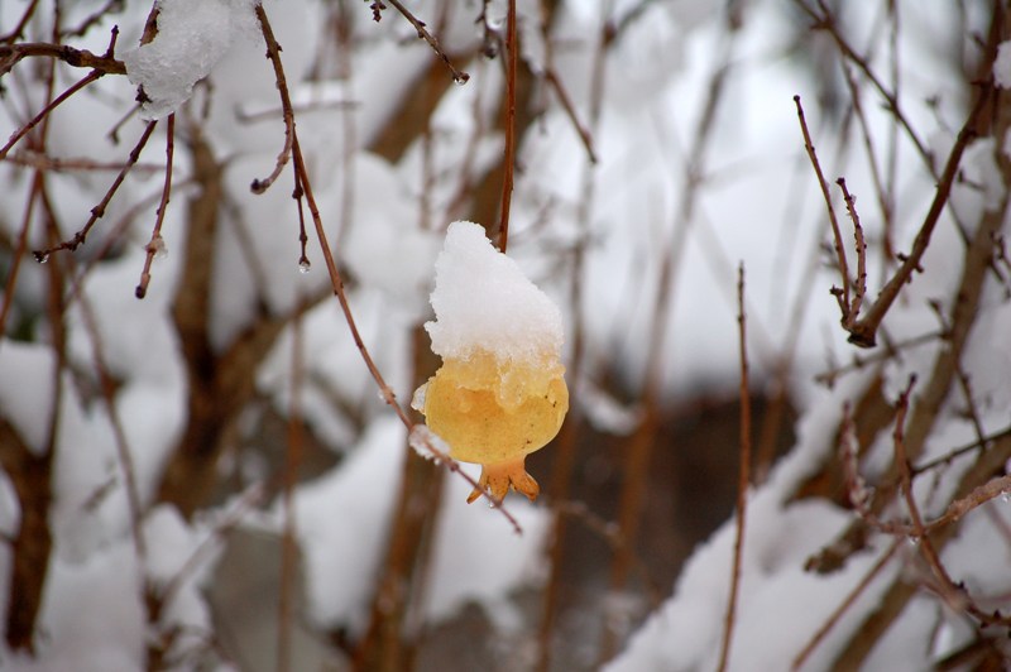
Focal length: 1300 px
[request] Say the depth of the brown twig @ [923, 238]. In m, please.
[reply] Approx. 0.654 m.
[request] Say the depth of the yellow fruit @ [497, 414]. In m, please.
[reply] Approx. 0.584 m.
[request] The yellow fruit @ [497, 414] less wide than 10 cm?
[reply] Yes.
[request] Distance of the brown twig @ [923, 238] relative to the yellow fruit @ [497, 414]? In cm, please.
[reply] Approx. 24.1 cm.
